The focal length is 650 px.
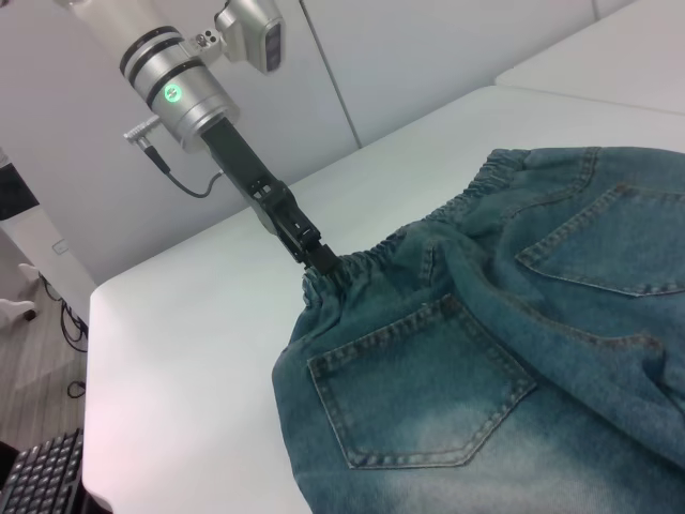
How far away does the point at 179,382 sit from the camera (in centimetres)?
56.4

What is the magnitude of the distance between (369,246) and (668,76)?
38.3 centimetres

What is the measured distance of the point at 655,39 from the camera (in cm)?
82.8

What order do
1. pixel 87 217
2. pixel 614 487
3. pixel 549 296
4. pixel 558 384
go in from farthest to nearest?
pixel 87 217, pixel 549 296, pixel 558 384, pixel 614 487

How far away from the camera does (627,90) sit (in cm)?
72.4

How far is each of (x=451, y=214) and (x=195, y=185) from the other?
15.82 inches

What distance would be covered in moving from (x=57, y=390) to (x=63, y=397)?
9.7cm

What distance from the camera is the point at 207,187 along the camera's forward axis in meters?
0.872

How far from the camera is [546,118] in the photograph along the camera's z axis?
0.748m

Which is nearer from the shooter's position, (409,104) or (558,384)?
(558,384)

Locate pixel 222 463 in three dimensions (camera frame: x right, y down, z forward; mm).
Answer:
(-88, 141, 451)

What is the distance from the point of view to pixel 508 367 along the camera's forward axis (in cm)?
41.9

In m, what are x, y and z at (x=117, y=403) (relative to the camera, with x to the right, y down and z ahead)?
(-0.205, 0.127, 0.577)

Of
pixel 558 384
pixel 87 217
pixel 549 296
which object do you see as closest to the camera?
pixel 558 384

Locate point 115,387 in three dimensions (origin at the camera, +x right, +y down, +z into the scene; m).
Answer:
(-0.216, 0.118, 0.602)

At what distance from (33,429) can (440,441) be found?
2.185 meters

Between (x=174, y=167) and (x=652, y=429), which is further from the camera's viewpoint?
(x=174, y=167)

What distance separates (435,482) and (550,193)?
305 mm

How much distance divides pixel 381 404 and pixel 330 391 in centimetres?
4.8

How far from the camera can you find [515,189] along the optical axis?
0.603 meters

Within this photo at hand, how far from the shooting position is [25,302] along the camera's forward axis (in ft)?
10.988

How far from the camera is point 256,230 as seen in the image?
0.805m
